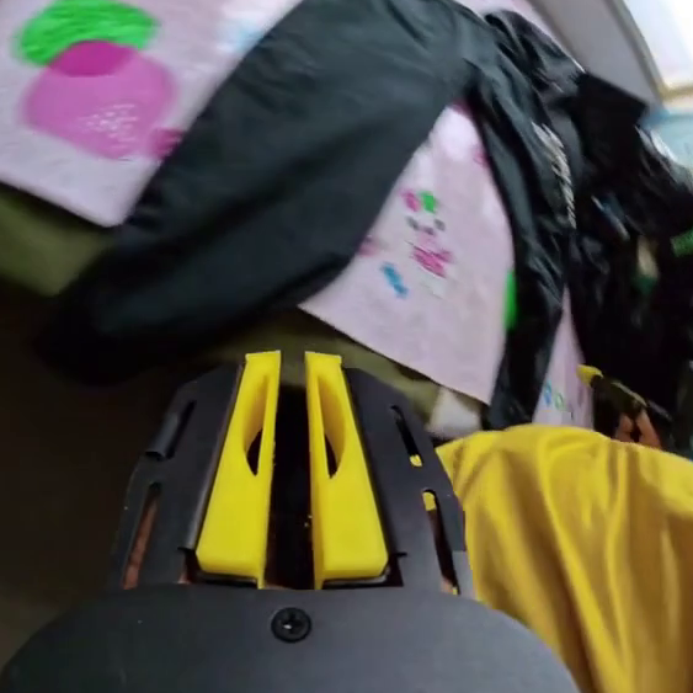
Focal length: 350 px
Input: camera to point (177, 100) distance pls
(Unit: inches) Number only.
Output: 10.1
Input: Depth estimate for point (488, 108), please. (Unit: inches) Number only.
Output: 23.1
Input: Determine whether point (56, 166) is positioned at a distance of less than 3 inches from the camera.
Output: no
